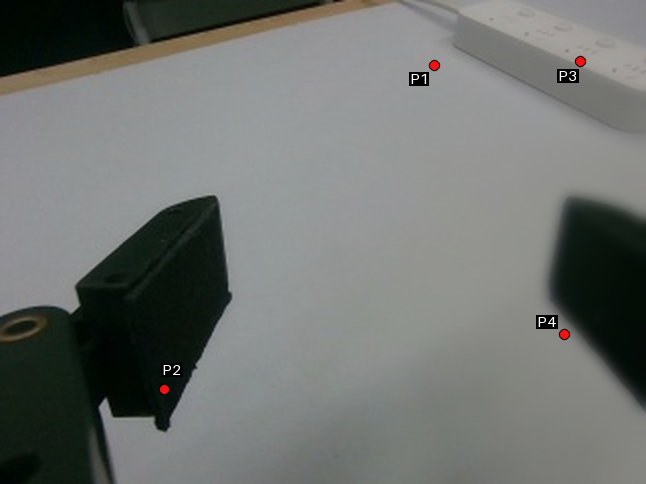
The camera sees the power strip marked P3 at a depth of 311 mm.
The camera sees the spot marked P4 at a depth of 187 mm.
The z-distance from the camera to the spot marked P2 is 82 mm.
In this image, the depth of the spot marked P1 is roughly 397 mm.
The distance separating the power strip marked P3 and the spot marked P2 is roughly 358 mm.
